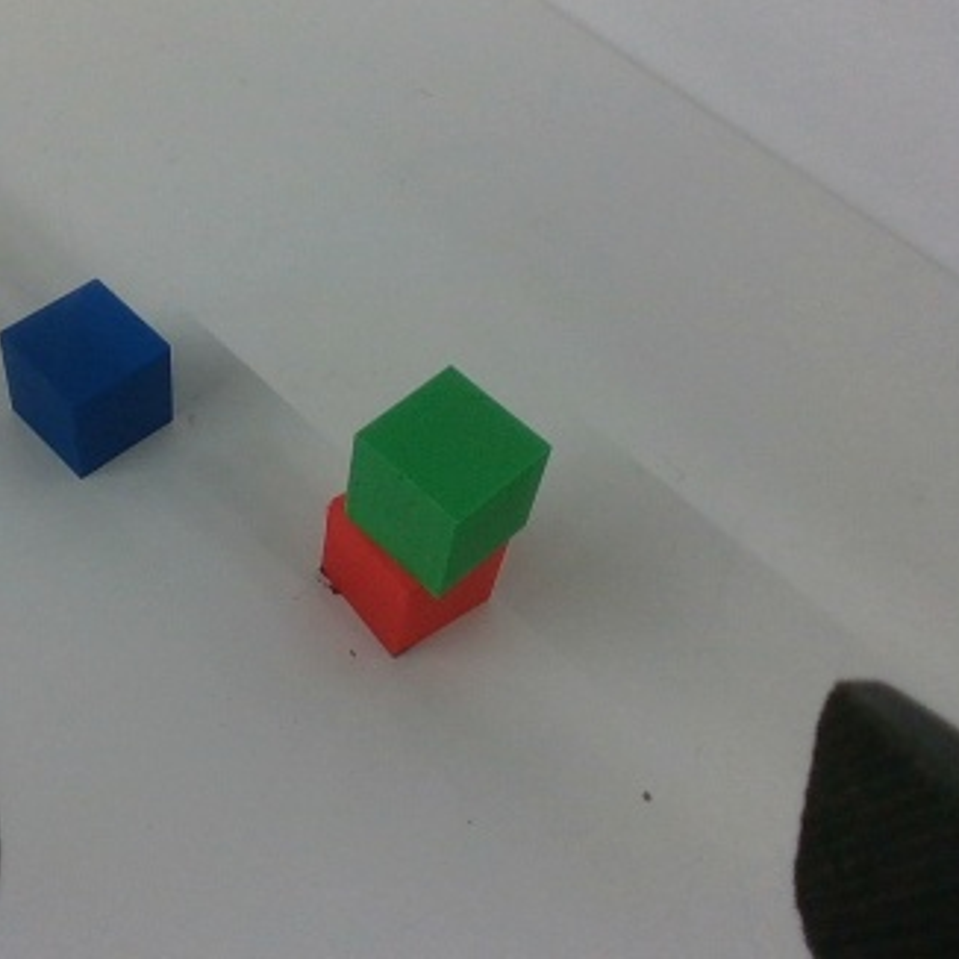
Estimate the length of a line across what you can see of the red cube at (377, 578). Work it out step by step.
True span: about 6.1 cm
Edges: (323, 560), (469, 608)
Apparent span = sqrt((469 - 323)^2 + (608 - 560)^2) = 154 px
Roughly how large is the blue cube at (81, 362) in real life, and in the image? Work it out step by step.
True span: about 6.8 cm
Edges: (45, 306), (133, 442)
Apparent span = sqrt((133 - 45)^2 + (442 - 306)^2) = 162 px
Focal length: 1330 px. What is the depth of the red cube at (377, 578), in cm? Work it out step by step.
Distance from the camera = focal length * true span / apparent span = 1330 * 6.1 / 154 = 52.7 cm
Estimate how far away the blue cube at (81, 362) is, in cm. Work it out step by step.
Distance from the camera = focal length * true span / apparent span = 1330 * 6.8 / 162 = 55.8 cm
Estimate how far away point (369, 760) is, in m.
0.499
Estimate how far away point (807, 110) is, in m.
0.701
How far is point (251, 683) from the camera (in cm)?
51.3
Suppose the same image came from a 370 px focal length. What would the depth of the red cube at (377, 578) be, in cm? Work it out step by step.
Distance from the camera = focal length * true span / apparent span = 370 * 6.1 / 154 = 14.7 cm
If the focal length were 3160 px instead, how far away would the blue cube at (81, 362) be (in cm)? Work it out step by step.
Distance from the camera = focal length * true span / apparent span = 3160 * 6.8 / 162 = 132.6 cm
